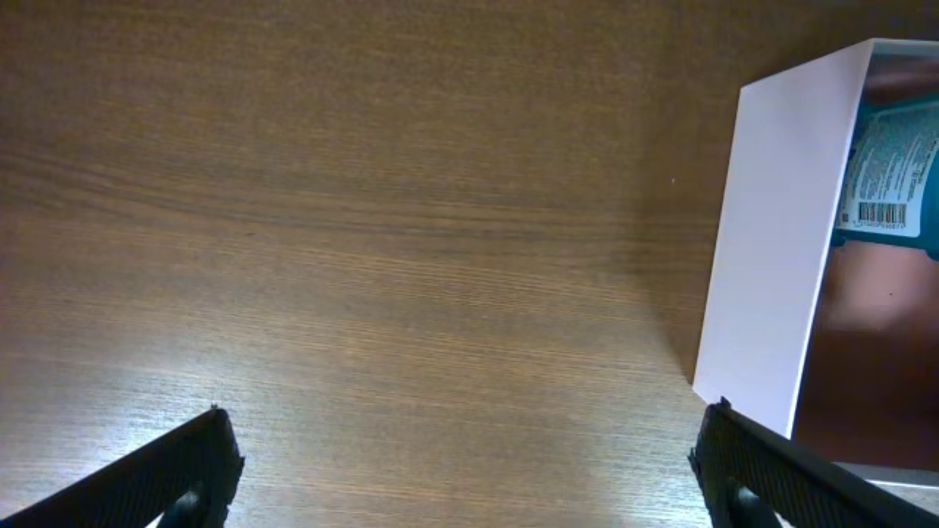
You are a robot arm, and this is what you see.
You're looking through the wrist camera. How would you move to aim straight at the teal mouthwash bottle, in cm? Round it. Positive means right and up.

(18, 0)

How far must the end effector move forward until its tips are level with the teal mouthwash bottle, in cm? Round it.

13

